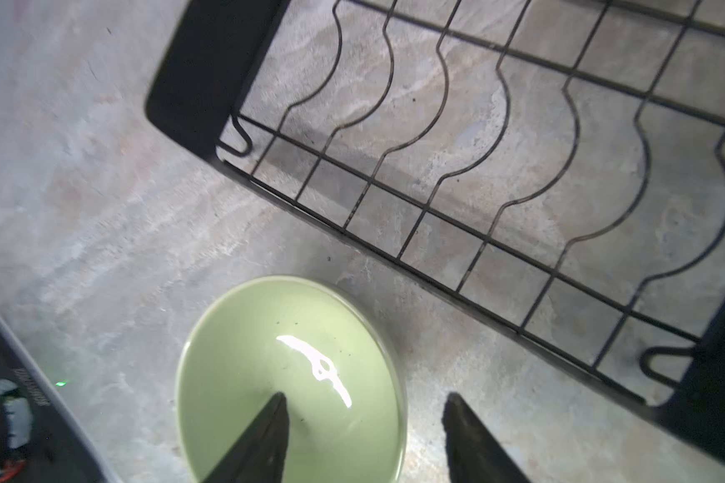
Projected onto the approach axis, the distance from the fingertips to the bowl at [263, 359] comes to 0.058 m.
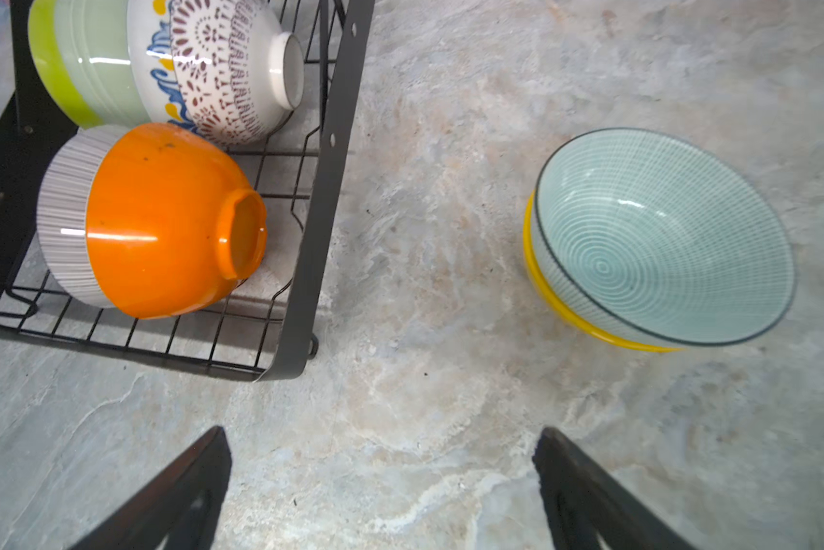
Projected onto the approach axis, the distance from the fingertips to the orange bowl at [169, 221] comes to 0.107 m.
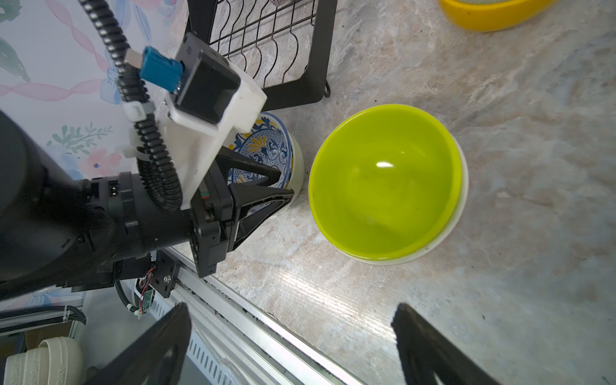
Projected onto the approach axis, the distance from the fingertips to the yellow bowl at [483, 16] comes to 0.160 m.
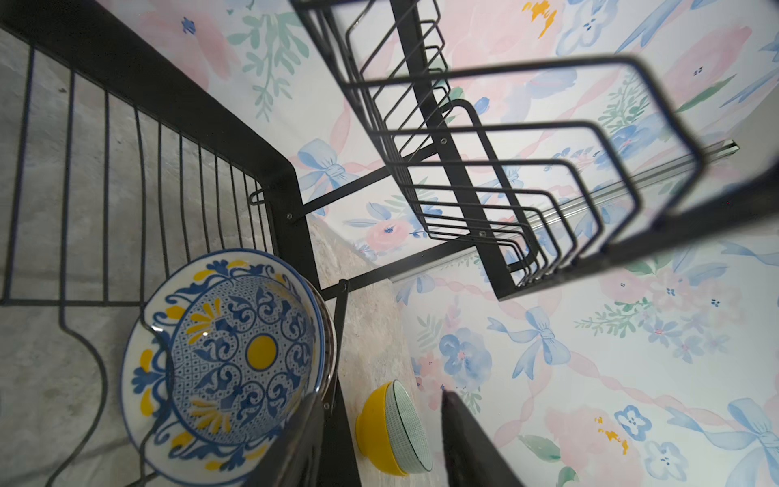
Projected onto the approach axis, the distance from the fingertips to the yellow bowl at [370, 426] comes to 0.155 m.
